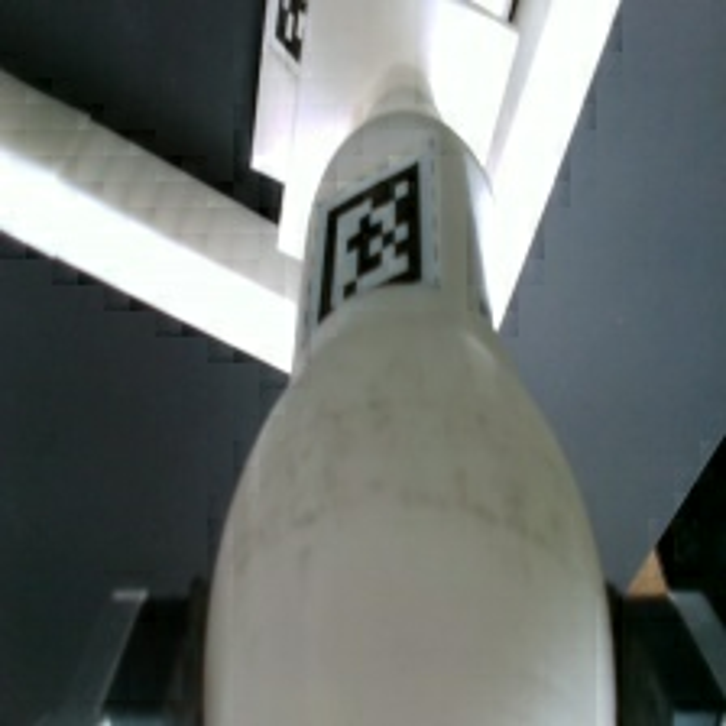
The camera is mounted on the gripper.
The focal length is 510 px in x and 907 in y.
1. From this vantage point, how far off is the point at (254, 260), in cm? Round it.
21 cm
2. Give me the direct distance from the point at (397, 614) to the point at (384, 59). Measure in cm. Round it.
13 cm
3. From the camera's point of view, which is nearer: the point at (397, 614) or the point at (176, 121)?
The point at (397, 614)
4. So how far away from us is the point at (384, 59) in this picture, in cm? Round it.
17 cm
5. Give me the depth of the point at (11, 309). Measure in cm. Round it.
24 cm
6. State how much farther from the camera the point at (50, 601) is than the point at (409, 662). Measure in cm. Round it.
25 cm
